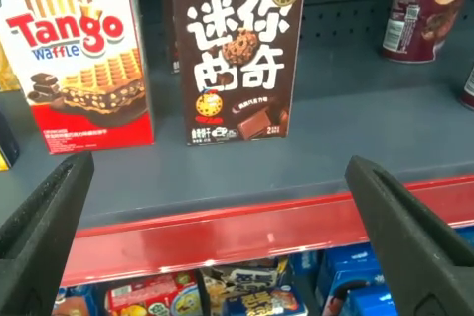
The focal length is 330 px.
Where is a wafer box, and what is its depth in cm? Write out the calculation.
Position in the image: (79, 69)
Opposite edges: (17, 77), (145, 64)
Apparent size = √((145 − 17)² + (77 − 64)²) = 129 px
Physical size ≈ 10.2 cm
Distance from the camera = focal length × physical size / apparent size = 330 × 10.2 / 129 = 26.1 cm
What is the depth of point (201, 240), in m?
0.24
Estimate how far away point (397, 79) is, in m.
0.37
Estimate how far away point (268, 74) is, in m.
0.26
